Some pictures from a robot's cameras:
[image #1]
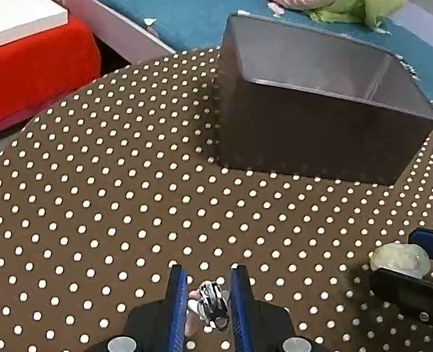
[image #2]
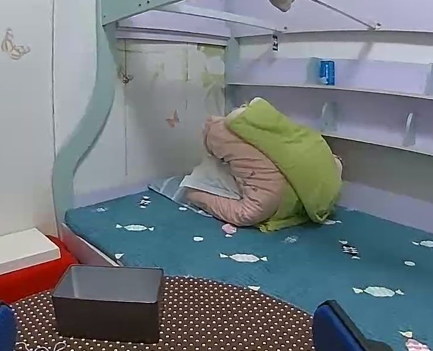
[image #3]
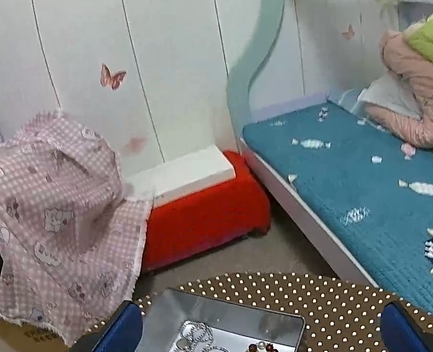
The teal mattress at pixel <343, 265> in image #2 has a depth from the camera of 1.26 m.
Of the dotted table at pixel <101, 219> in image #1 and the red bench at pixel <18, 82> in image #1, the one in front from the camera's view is the dotted table.
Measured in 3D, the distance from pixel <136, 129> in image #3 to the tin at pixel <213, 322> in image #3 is 1.23 m.
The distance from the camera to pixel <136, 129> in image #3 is 1.39 m.
